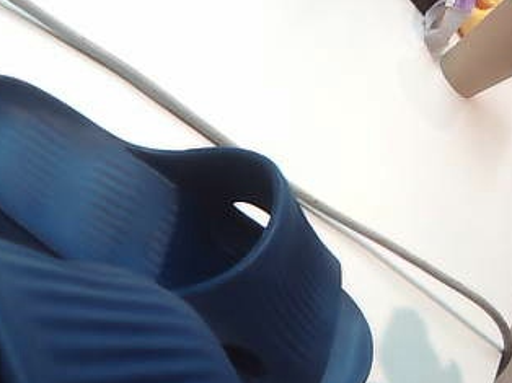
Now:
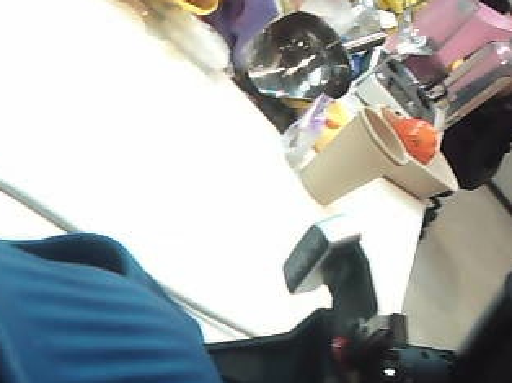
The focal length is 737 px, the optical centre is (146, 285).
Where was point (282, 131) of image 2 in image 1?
[424, 10]
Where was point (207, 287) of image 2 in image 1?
[328, 185]
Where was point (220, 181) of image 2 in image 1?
[349, 67]
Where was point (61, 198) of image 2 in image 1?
[170, 80]
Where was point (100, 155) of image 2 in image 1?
[215, 34]
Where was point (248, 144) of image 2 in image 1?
[382, 26]
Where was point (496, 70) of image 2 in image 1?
out of view
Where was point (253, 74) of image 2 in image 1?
out of view
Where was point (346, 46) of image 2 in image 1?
out of view
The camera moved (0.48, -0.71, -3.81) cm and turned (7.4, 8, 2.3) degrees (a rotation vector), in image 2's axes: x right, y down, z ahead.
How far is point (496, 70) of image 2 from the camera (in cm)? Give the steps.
Same point in image 1: out of view, so can't triangulate
Depth ≈ 132.7 cm
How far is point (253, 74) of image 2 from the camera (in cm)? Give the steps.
Same point in image 1: out of view, so can't triangulate
Depth ≈ 85.9 cm
